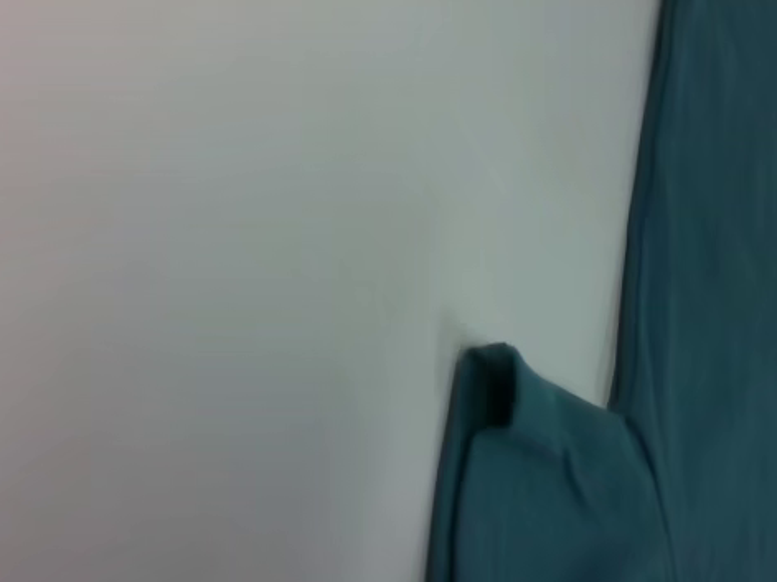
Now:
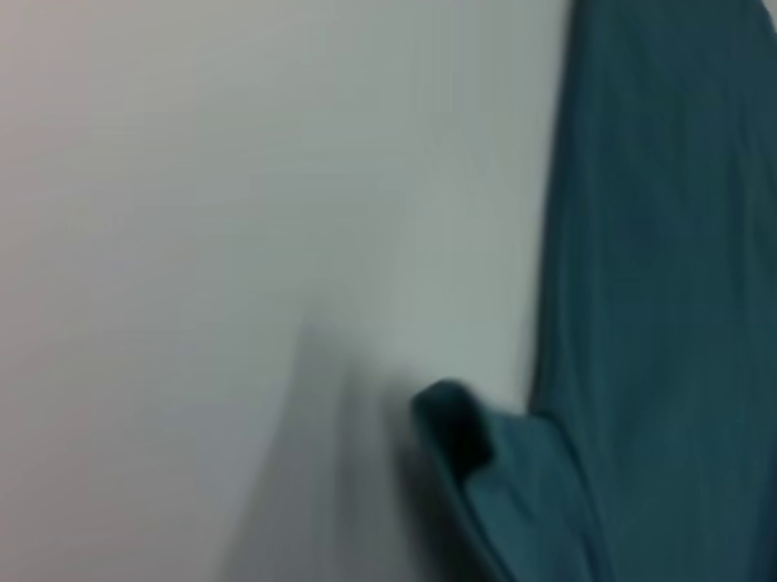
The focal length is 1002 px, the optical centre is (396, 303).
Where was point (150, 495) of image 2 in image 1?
[291, 438]
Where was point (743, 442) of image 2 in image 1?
out of view
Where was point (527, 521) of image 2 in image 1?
[605, 520]
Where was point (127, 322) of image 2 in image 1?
[280, 272]
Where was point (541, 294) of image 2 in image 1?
[622, 306]
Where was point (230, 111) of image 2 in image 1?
[371, 90]
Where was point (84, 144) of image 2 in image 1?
[253, 101]
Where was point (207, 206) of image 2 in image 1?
[348, 176]
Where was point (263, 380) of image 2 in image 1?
[387, 346]
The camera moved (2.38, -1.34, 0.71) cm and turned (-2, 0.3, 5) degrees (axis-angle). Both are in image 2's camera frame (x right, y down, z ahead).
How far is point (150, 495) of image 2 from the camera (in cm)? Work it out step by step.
Same point in image 1: (291, 438)
Lens distortion: small
With the camera's turn undone = (291, 438) rotated by (2, -0.3, -5) degrees = (297, 411)
Disparity in x = 297 - 150 = 147 px
Pixels from centre = 297 - 396 = -99 px
Depth = (focal length * move right - pixels from centre * move ahead) / disparity = (1002 * 2.38 - (-99) * 0.71) / 147 = (2384.76 - (-70.29)) / 147 = 2455.05 / 147 = 16.7 cm
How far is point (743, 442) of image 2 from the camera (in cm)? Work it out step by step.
Same point in image 1: out of view, so can't triangulate
Depth ~ 40.4 cm
